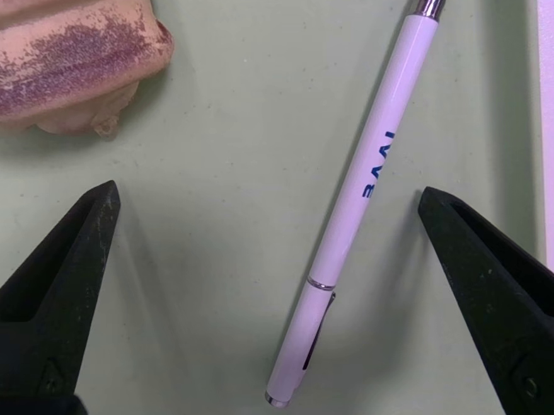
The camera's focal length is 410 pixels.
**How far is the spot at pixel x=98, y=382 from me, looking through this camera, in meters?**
Roughly 0.139 m from the viewpoint.

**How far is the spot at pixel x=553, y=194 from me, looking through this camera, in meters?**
Roughly 0.137 m from the viewpoint.

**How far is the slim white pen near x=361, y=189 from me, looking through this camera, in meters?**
Roughly 0.122 m from the viewpoint.

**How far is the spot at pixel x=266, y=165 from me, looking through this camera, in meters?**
Roughly 0.125 m from the viewpoint.

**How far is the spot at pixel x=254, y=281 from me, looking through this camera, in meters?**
Roughly 0.134 m from the viewpoint.

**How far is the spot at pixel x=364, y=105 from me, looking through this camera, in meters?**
Roughly 0.123 m from the viewpoint.

